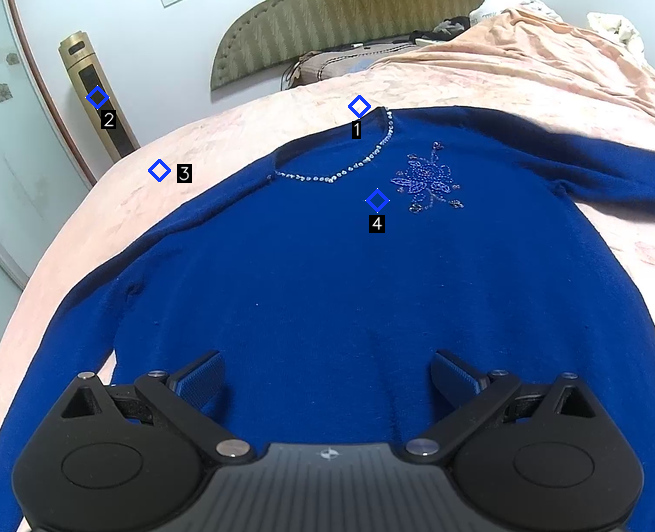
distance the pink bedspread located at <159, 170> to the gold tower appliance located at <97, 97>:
845 mm
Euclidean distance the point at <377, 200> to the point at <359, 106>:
286 mm
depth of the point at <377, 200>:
272 mm
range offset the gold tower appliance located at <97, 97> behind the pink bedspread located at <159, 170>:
373 mm
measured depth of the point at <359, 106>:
475 mm
